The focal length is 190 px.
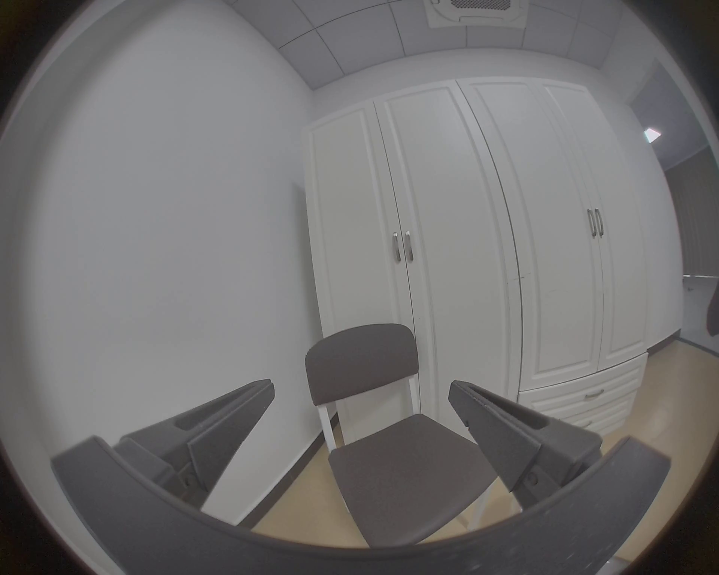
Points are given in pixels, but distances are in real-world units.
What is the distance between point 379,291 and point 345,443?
825 mm

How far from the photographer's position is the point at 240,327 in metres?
0.683

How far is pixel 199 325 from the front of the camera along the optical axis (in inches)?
20.51

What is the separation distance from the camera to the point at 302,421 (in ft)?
2.936

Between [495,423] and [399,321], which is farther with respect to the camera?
[399,321]

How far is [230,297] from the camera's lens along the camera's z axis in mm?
655

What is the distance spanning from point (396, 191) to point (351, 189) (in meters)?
0.188

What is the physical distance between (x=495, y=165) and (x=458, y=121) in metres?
0.244

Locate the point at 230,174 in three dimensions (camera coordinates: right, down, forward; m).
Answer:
(-0.555, -0.495, 0.671)

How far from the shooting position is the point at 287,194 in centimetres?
105.1

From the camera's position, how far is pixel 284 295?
3.135 ft

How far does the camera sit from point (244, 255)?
2.432ft

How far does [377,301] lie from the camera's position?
2.444 feet

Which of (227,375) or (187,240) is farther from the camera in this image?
(227,375)

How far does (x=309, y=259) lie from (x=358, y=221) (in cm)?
55.8

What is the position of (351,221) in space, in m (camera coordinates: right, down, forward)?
(-0.028, -0.271, 0.760)

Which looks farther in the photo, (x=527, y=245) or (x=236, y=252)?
(x=236, y=252)

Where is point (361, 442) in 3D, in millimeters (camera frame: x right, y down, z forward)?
(9, 494, 522)

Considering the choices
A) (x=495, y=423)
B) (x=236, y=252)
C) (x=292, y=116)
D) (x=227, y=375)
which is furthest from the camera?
(x=292, y=116)

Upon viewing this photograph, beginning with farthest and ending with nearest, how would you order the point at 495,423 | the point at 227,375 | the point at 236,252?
the point at 236,252
the point at 227,375
the point at 495,423

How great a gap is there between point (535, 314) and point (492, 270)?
0.768 ft

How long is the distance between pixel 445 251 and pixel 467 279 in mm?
125

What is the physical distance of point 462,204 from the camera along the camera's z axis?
0.608 meters
